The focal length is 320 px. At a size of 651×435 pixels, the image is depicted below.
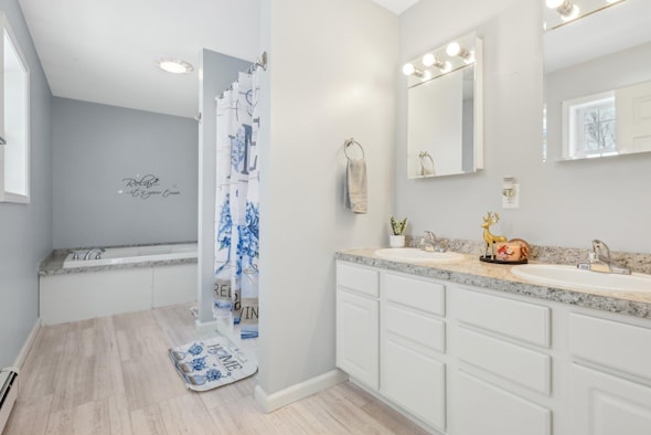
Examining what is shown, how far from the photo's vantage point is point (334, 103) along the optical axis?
1.92 meters

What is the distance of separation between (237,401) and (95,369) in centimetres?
111

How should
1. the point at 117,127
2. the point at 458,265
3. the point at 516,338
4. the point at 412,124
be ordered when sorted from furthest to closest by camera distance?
the point at 117,127, the point at 412,124, the point at 458,265, the point at 516,338

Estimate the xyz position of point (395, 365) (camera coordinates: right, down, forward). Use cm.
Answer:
(34, 73, 156)

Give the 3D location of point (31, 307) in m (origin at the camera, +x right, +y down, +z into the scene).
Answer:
(-2.40, 0.73, 2.61)

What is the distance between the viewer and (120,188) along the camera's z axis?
14.4 feet

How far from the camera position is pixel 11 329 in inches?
79.0

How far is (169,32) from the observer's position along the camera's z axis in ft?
8.37

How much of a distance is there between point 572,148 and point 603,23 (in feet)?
1.73

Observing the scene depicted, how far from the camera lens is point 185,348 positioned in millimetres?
2430

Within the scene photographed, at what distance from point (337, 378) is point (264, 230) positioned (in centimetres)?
101

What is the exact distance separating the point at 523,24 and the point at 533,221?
99cm

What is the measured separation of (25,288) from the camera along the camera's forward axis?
2429 mm

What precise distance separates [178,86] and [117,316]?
254 centimetres

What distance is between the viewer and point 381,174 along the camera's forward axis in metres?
2.17

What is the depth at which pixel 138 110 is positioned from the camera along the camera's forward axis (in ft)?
14.8

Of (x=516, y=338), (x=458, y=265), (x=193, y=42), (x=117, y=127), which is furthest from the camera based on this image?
(x=117, y=127)

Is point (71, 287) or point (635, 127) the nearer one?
point (635, 127)

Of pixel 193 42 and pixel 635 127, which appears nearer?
pixel 635 127

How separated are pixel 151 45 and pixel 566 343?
341 centimetres

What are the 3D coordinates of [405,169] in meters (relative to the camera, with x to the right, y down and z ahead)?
(0.55, -0.33, 2.20)

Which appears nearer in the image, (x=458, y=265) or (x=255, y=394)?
(x=458, y=265)

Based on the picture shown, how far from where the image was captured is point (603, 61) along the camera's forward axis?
136cm
